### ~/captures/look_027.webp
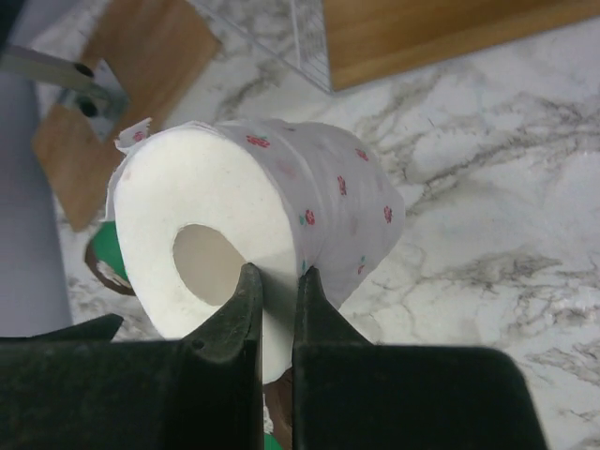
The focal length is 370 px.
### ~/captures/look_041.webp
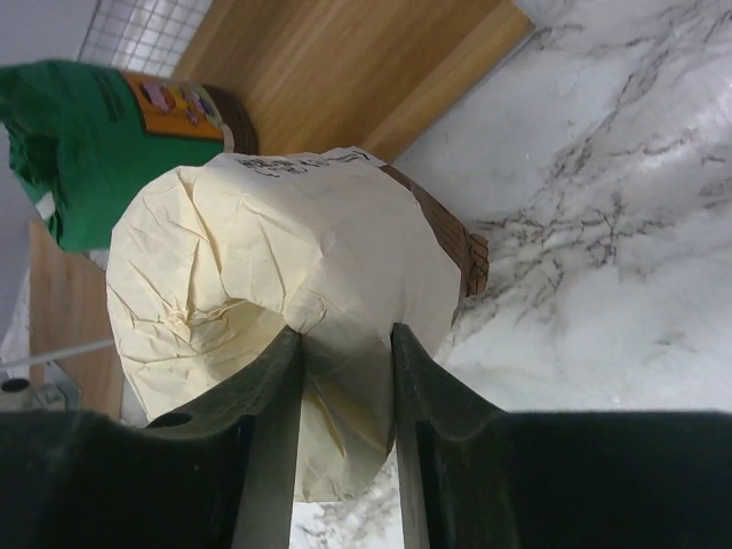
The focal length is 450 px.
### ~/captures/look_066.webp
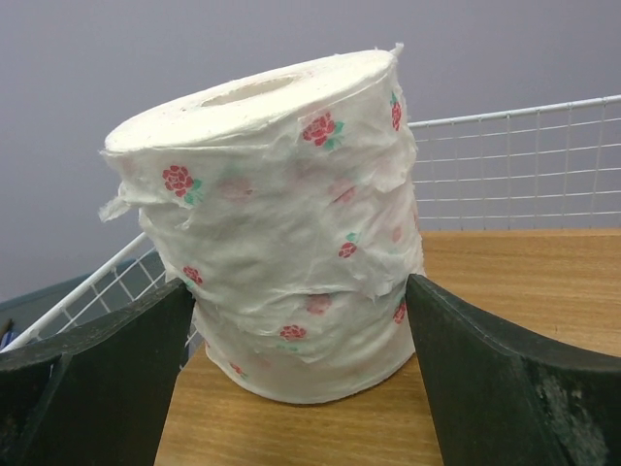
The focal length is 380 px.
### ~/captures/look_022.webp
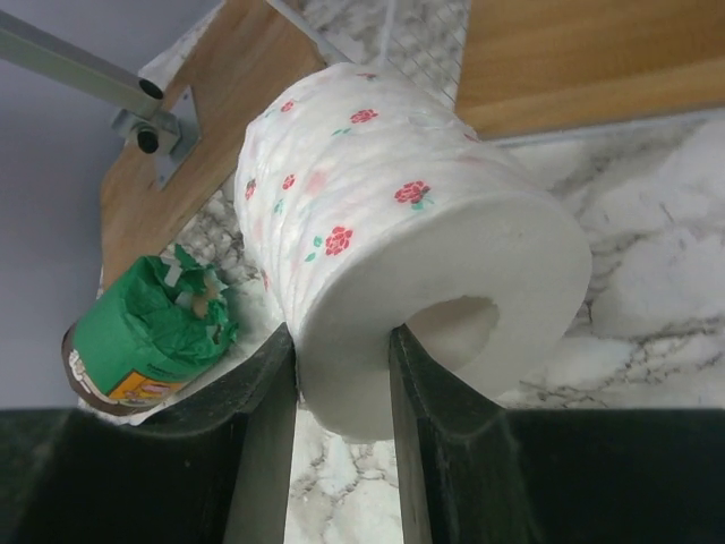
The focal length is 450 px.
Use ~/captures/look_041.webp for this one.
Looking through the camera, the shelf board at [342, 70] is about 27.9 cm away.
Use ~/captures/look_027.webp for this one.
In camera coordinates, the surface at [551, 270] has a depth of 34.7 cm.
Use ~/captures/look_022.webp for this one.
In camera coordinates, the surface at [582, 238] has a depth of 13.4 cm.
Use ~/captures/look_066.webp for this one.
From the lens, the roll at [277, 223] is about 10.1 cm away.
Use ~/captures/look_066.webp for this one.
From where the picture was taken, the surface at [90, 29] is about 39.6 cm away.
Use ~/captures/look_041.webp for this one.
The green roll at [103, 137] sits 24.5 cm from the camera.
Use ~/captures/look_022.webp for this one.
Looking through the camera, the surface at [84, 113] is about 70.9 cm away.
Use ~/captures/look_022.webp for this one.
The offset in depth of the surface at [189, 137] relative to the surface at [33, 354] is -12.4 cm.
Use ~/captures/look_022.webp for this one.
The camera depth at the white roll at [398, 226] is 10.7 cm.
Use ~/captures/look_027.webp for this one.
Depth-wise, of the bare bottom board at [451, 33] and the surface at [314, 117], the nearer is the bare bottom board at [451, 33].
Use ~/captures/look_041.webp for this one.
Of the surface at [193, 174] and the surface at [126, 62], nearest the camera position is the surface at [193, 174].
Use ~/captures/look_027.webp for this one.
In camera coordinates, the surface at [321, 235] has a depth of 14.3 cm.
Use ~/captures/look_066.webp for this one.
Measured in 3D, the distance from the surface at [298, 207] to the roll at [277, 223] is 0.7 cm.
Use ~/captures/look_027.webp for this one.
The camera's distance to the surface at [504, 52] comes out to 35.1 cm.
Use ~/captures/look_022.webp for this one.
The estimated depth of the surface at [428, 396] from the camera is 8.4 cm.
